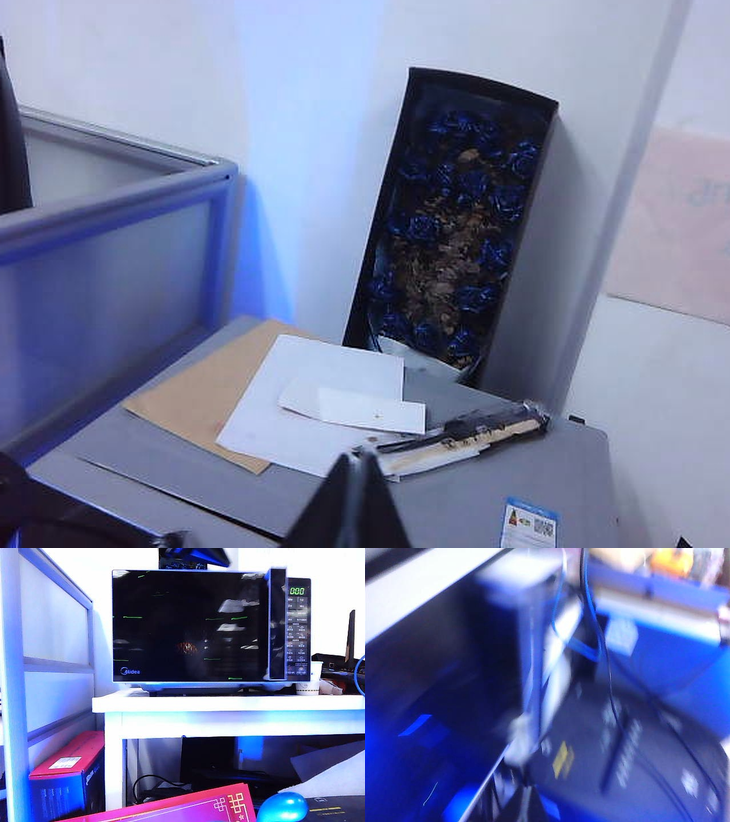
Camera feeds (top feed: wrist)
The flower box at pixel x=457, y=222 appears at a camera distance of thirty-four inches.
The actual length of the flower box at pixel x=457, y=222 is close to fifteen inches.
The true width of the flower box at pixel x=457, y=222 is eight inches.
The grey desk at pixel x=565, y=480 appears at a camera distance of twenty-two inches.
